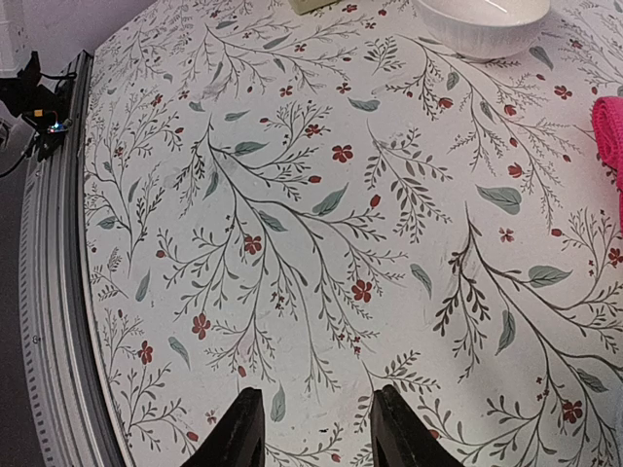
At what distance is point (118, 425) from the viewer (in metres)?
0.225

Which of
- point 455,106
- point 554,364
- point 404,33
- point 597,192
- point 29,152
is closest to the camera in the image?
point 554,364

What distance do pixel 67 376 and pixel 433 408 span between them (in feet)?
1.128

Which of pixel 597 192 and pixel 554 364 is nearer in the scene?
pixel 554 364

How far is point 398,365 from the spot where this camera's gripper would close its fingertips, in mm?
109

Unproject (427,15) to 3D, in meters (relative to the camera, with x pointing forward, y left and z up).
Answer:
(0.201, -0.085, 0.161)

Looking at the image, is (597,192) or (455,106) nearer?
(597,192)

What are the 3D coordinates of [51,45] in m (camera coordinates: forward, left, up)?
(0.488, 0.574, 0.408)

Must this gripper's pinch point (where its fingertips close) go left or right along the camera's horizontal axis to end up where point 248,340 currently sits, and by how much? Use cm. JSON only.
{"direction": "left", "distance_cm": 4.6}

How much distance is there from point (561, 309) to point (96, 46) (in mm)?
883

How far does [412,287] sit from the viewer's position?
19.9cm

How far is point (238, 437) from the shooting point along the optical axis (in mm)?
69

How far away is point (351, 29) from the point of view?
294 mm

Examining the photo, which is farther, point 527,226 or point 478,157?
point 478,157

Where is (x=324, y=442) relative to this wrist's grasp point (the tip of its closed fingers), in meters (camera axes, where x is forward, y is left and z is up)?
(0.087, -0.006, -0.081)

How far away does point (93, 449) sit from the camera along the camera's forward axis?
222 millimetres

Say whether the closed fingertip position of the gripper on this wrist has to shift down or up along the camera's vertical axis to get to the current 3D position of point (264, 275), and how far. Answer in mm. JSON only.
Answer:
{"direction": "up", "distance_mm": 21}

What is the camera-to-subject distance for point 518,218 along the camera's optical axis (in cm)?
19.1

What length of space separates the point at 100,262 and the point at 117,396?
0.441ft

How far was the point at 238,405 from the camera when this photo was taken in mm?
80

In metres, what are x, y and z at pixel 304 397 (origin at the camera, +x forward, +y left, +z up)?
(0.195, 0.006, -0.106)

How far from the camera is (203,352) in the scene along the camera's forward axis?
22.5 cm

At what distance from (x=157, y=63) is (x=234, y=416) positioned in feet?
1.514

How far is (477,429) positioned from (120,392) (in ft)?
0.917

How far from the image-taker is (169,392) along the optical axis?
0.727ft

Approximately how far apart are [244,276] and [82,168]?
30.4 centimetres

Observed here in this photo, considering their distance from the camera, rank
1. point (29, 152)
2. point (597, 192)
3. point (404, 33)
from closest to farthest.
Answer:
point (597, 192)
point (404, 33)
point (29, 152)
